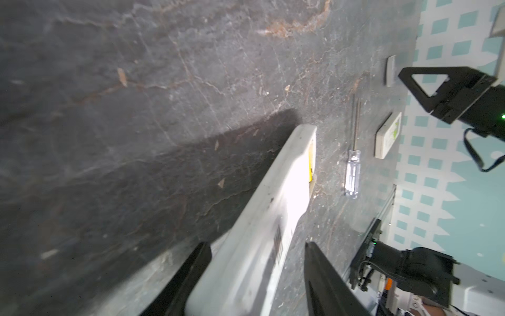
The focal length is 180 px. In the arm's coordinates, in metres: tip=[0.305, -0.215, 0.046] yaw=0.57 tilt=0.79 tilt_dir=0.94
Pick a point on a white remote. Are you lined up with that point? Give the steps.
White remote: at (284, 196)
Where the gripper would land, going straight down: (254, 255)
Error right in the image ≈ 0.021 m
Error up in the image ≈ 0.024 m
Image right, in the arm's axes = (cos(yaw), sin(yaw)) = (cos(0.57), sin(0.57)) = (0.842, 0.540)
Image up, in the arm's axes = (-sin(yaw), cos(yaw)) = (-0.540, 0.842)
Move = error right * image right + error up * image up = 0.021 * (0.842, 0.540) + 0.024 * (-0.540, 0.842) = (0.005, 0.032) m
Target = tip + move = (0.305, -0.215) + (0.005, 0.032) = (0.310, -0.183) m
Length of the move = sqrt(0.005^2 + 0.032^2) = 0.032 m
Lined up (within 0.02 m)? 0.032 >= 0.02, so no
